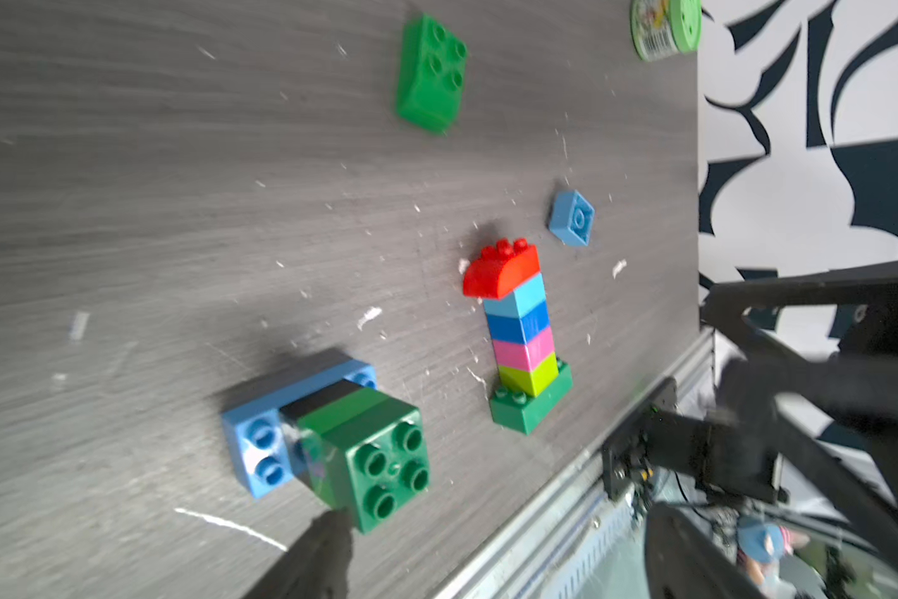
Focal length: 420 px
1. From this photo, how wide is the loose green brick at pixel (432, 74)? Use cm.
Just about 3.6 cm.
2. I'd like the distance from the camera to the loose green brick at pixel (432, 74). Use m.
Maybe 0.228 m.
